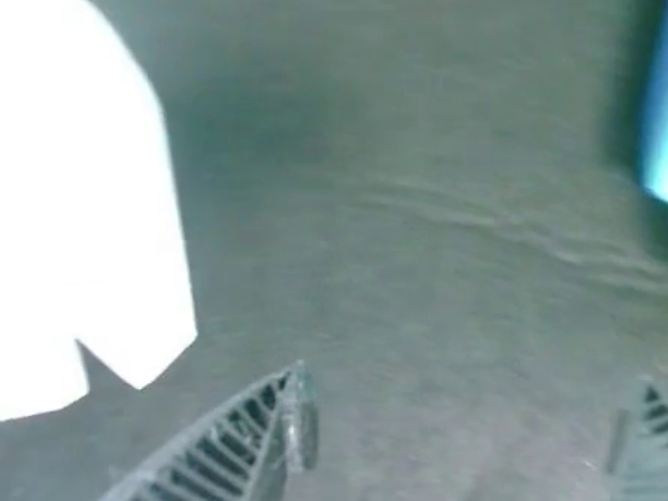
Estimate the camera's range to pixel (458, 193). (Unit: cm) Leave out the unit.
23.3

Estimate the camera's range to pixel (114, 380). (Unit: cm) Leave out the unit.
22.8

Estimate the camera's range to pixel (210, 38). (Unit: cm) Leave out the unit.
23.7

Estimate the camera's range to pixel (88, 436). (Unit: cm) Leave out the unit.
22.7

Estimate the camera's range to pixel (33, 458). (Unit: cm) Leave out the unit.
22.6

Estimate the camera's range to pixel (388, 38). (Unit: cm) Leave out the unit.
23.7

